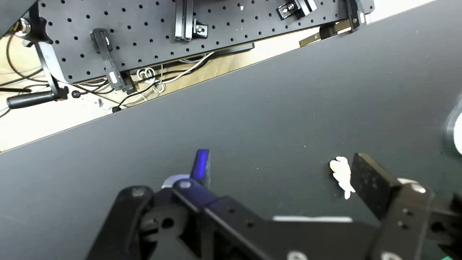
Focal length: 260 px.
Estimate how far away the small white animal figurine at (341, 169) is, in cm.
63.3
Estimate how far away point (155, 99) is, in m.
0.504
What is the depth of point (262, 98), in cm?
55.8
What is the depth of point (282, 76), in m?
0.561
